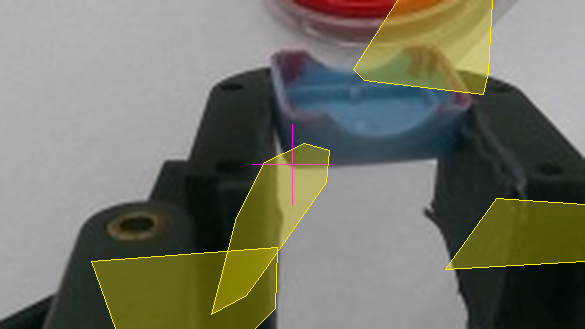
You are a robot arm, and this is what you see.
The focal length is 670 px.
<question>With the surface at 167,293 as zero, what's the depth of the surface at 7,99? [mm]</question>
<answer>My estimate is 159 mm.</answer>
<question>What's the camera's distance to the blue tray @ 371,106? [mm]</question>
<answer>Approximately 83 mm.</answer>
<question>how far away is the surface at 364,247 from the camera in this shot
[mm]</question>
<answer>Around 171 mm.</answer>
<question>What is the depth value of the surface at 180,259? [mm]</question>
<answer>Depth: 68 mm.</answer>
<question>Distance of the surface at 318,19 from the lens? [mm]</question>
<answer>It's roughly 212 mm from the lens.</answer>
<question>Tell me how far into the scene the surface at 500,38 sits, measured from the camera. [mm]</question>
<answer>Somewhere near 212 mm.</answer>
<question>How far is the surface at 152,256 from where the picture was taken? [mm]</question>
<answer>Roughly 69 mm from the viewpoint.</answer>
